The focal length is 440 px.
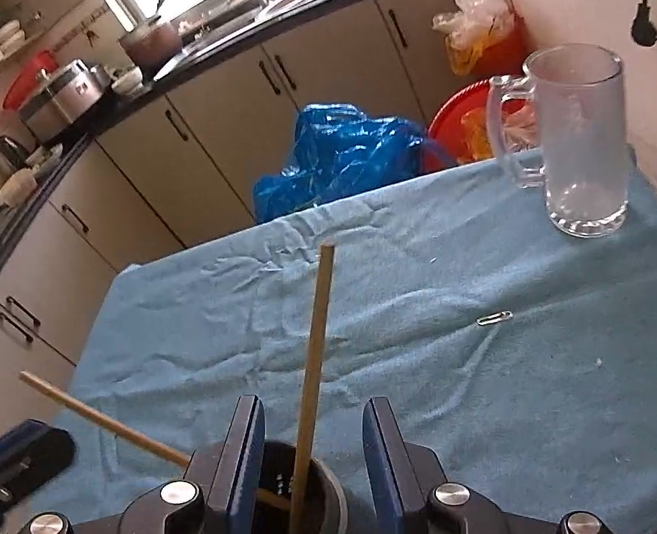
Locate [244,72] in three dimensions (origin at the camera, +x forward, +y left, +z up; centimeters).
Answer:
(127.5, 25.7, 61.2)

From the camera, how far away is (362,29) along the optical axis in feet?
3.826

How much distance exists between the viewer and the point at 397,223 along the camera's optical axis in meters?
0.455

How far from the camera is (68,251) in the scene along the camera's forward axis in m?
1.223

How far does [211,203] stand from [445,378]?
58.35 inches

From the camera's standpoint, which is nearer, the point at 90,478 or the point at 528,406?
the point at 528,406

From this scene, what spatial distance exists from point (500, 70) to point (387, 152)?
56.6 cm

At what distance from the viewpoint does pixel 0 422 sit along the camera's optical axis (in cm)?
83.3

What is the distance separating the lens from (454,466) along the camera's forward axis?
26.9 centimetres

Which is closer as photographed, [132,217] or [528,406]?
[528,406]

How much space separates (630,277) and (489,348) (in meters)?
0.137

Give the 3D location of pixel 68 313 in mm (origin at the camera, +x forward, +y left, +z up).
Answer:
(1164, 784, -132)

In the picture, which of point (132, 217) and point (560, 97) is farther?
point (132, 217)

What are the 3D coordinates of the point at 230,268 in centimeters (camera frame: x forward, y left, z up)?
(51.9, 11.6, -0.1)

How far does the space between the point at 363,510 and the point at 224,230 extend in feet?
5.302

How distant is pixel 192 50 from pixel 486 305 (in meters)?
1.530

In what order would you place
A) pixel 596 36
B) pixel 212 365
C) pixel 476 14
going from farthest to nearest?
pixel 476 14 → pixel 596 36 → pixel 212 365

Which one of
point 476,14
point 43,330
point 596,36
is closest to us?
point 596,36

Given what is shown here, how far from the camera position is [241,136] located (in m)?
1.441

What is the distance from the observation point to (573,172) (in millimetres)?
316

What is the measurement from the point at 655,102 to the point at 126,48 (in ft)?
5.803

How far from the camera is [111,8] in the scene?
1531mm

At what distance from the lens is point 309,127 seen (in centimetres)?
87.3
